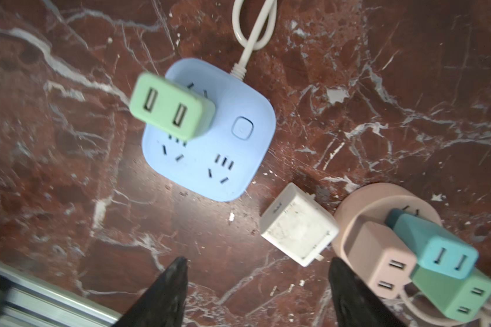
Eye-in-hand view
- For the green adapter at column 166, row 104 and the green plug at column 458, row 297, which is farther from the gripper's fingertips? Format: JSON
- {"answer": "green plug"}
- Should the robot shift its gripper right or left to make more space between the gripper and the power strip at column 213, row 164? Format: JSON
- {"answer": "right"}
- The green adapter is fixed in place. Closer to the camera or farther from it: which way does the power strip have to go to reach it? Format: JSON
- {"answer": "closer"}
